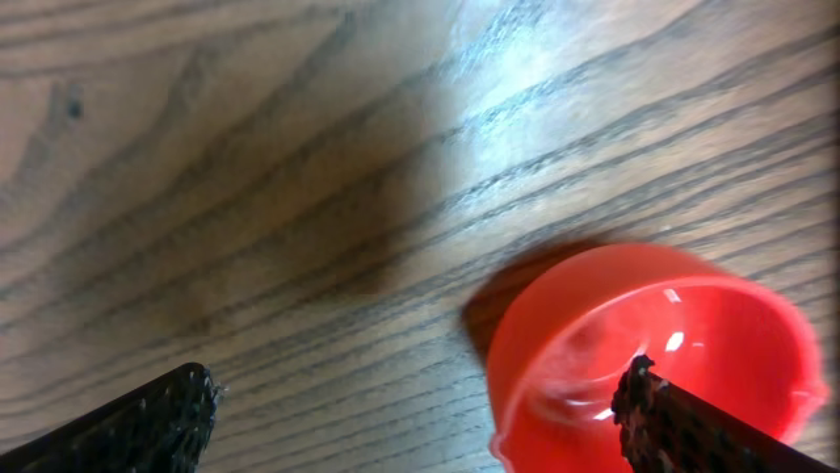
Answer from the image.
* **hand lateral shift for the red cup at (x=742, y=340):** 2.9 in to the right
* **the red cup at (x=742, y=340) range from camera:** 3.8 in
